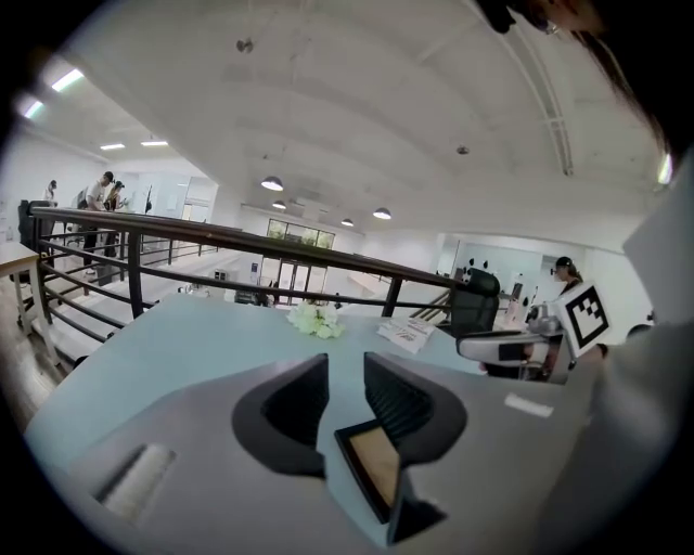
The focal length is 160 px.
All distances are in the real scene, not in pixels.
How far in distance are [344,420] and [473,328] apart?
44.97 inches

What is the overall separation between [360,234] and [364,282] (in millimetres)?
1982

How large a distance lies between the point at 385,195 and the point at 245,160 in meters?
4.308

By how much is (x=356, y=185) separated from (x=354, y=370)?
515.1 centimetres

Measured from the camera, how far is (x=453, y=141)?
220.3 cm

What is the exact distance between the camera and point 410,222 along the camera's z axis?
452.7 cm

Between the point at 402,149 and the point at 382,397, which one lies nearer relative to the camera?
the point at 382,397

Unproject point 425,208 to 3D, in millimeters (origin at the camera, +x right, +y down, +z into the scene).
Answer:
(2066, -1752, 4036)

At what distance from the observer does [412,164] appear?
323.4cm

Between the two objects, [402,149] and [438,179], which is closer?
[402,149]

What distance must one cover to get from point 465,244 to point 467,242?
167mm

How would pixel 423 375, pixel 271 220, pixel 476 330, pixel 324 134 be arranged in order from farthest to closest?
1. pixel 271 220
2. pixel 324 134
3. pixel 476 330
4. pixel 423 375

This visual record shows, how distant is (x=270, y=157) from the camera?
3.546m

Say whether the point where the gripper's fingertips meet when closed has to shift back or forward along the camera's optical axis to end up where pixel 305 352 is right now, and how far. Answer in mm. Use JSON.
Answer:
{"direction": "forward", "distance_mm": 275}

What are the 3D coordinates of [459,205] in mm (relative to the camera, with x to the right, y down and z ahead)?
(2516, -1553, 3176)

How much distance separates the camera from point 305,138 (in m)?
2.910

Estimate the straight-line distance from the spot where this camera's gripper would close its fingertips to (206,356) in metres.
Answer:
0.367

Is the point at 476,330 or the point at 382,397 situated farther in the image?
the point at 476,330

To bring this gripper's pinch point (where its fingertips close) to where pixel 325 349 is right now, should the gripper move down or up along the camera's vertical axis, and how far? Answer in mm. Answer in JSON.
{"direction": "down", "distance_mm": 159}

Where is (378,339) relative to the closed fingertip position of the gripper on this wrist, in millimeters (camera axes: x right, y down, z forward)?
(95, 183, 432)

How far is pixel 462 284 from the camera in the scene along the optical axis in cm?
99.7

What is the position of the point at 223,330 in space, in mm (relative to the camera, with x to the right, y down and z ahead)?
(-339, 155, 361)

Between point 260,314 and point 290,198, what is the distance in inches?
234.93

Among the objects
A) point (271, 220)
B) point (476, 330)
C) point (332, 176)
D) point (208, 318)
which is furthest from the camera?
point (271, 220)

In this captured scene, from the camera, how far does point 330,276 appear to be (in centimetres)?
656.1

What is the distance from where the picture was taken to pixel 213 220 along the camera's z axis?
3.523 meters

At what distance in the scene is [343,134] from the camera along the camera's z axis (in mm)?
2752
